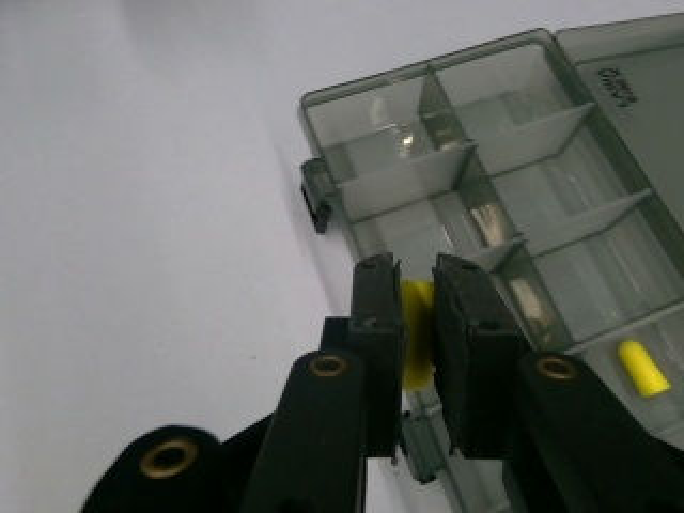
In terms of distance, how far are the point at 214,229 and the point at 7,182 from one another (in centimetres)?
11.5

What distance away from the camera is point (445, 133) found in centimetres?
22.5

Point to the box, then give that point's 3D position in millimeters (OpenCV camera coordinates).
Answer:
(514, 140), at (80, -54, 212)

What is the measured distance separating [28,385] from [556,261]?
0.834 feet

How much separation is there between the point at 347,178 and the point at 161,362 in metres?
0.127

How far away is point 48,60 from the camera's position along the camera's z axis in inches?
11.01

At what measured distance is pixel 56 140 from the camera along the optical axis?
260 mm

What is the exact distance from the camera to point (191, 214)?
0.793 feet

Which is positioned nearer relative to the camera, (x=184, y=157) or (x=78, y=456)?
(x=78, y=456)

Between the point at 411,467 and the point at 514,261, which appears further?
the point at 514,261

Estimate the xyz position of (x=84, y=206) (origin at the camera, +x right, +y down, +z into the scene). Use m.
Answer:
(-0.132, -0.026, 0.246)

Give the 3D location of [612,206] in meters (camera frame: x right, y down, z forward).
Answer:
(0.115, -0.021, 0.191)

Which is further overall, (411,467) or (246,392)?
(246,392)

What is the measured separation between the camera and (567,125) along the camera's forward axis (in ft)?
0.713

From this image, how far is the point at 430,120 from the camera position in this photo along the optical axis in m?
0.238

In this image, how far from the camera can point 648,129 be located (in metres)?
0.246

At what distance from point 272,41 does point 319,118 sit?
9.0 centimetres

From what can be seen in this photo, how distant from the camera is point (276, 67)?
0.273m
